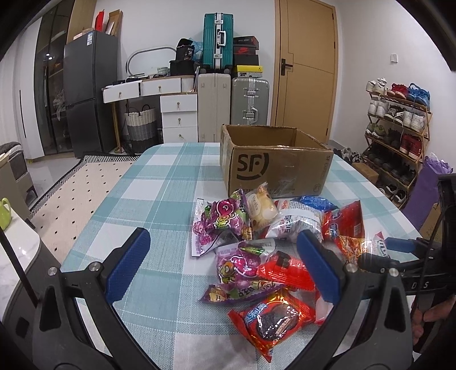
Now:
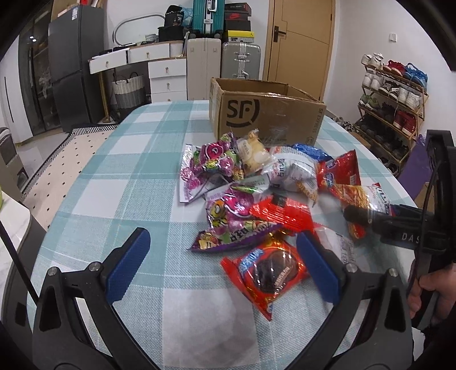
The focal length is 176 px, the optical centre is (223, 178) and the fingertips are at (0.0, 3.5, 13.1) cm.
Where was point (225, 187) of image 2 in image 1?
[235, 245]
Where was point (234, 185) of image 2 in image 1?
[243, 245]
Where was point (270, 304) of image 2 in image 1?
[271, 349]
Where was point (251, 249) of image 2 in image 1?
[256, 304]
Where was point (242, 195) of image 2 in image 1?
[250, 255]
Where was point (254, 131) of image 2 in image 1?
[263, 185]
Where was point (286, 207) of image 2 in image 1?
[290, 267]
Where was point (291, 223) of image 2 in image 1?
[294, 281]
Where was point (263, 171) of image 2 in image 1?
[270, 228]
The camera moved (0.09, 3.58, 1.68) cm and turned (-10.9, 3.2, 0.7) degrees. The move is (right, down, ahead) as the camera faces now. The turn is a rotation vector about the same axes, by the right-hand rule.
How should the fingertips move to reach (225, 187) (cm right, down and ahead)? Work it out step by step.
Same point in image 1: (235, 245)
Lens distortion: too large to triangulate
Depth ≈ 23.0 cm
Right of the camera = (x − centre x) × depth ÷ focal length = (225 − 223) × 23.0 ÷ 176 = 0.3 cm
Down from the camera = (y − centre y) × depth ÷ focal length = (187 − 178) × 23.0 ÷ 176 = 1.2 cm
From the fingertips = (right, down, depth) − fingertips = (0.3, 1.2, 23.0) − (0.0, 3.5, 13.1) = (0.3, -2.3, 9.9) cm
If I closed now, would that point be between the fingertips? no
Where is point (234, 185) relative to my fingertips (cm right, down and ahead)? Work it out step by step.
Same point in image 1: (243, 245)
Lens distortion: too large to triangulate
Depth ≈ 20.8 cm
Right of the camera = (x − centre x) × depth ÷ focal length = (234 − 223) × 20.8 ÷ 176 = 1.3 cm
Down from the camera = (y − centre y) × depth ÷ focal length = (185 − 178) × 20.8 ÷ 176 = 0.8 cm
From the fingertips = (right, down, depth) − fingertips = (1.3, 0.8, 20.8) − (0.0, 3.5, 13.1) = (1.3, -2.7, 7.7) cm
If I closed now, would that point be between the fingertips? no
